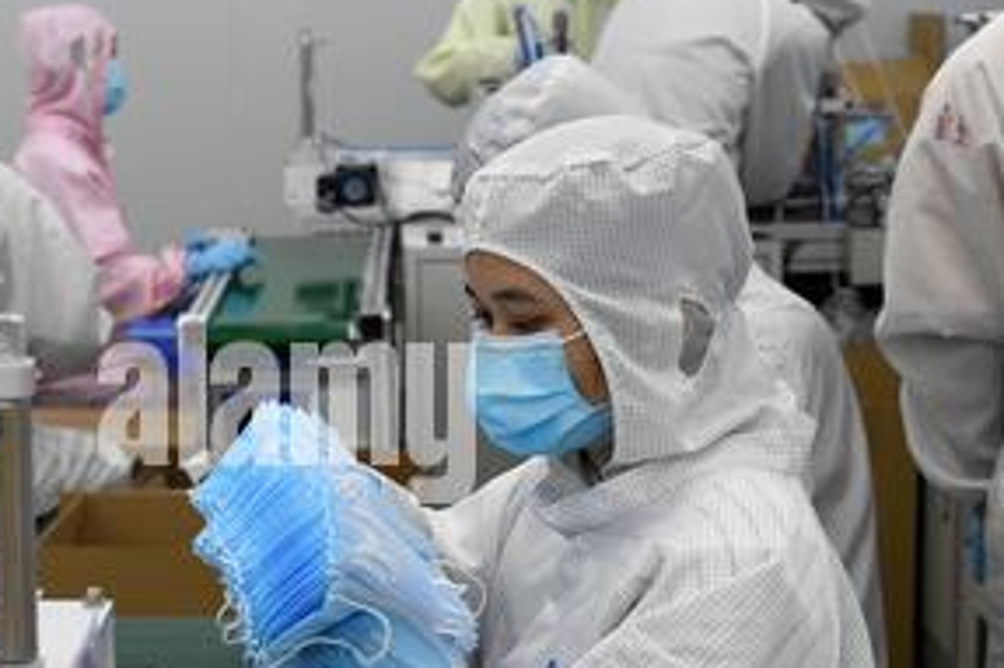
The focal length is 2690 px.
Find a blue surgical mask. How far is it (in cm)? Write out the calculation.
Pixel: (533, 396)
Edge pixels: (474, 351), (596, 445)
Apparent span = √((596 - 474)² + (445 - 351)²) = 154 px
Actual span ≈ 12.4 cm
Depth = focal length · actual span / apparent span = 2690 · 12.4 / 154 = 216.6 cm
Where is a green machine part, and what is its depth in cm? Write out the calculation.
Pixel: (295, 295)
Edge pixels: (211, 330), (365, 264)
Apparent span = √((365 - 211)² + (330 - 264)²) = 168 px
Actual span ≈ 24.2 cm
Depth = focal length · actual span / apparent span = 2690 · 24.2 / 168 = 387.5 cm
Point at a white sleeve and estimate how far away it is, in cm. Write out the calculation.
Pixel: (956, 278)
Edge pixels: (949, 487), (963, 68)
Apparent span = √((963 - 949)² + (487 - 68)²) = 419 px
Actual span ≈ 43.4 cm
Depth = focal length · actual span / apparent span = 2690 · 43.4 / 419 = 278.6 cm
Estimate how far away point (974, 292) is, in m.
2.770
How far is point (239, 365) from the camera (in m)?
3.493
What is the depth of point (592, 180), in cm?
208.9
